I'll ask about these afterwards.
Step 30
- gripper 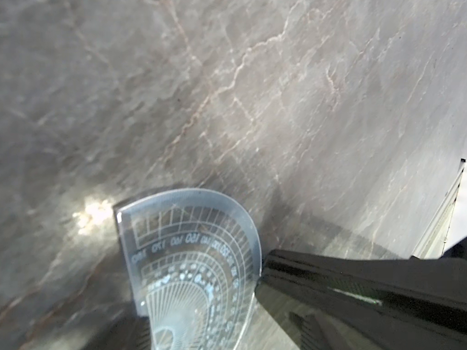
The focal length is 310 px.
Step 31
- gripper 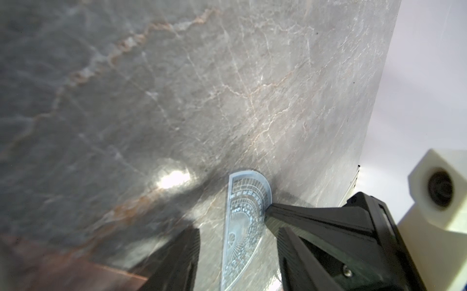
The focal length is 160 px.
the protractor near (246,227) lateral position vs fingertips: 1 cm right
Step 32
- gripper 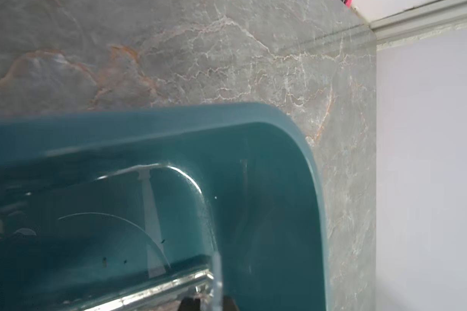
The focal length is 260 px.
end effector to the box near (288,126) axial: 2 cm
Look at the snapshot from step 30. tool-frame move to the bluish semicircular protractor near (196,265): 1 cm left, then 1 cm up, then 2 cm forward
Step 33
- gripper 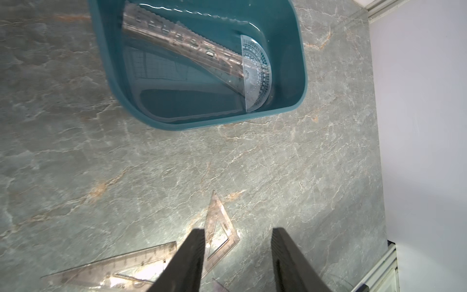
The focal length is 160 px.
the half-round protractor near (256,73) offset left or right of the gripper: 4 cm right
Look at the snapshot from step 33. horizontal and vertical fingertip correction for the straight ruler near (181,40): 7 cm left, then 10 cm up
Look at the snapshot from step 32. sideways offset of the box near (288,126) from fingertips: 3 cm right
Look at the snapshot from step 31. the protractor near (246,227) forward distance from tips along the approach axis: 3 cm
